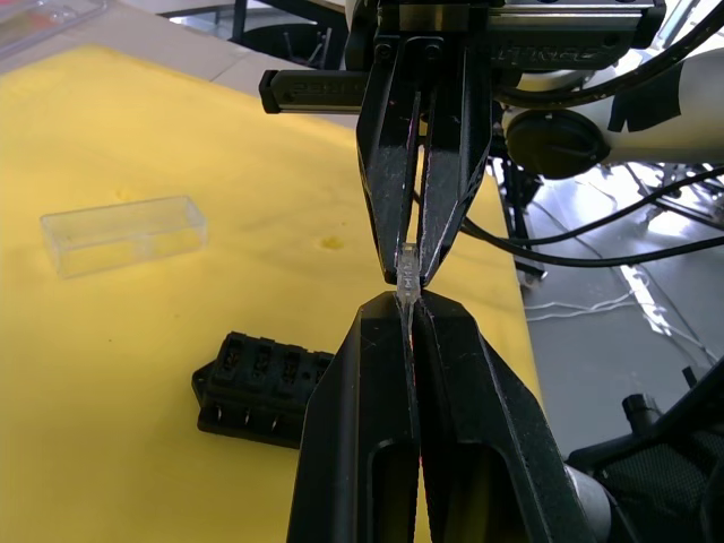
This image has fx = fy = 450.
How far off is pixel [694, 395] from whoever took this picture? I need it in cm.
Maybe 53.3 centimeters.
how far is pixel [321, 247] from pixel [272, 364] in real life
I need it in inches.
About 5.5 inches, straight-line.
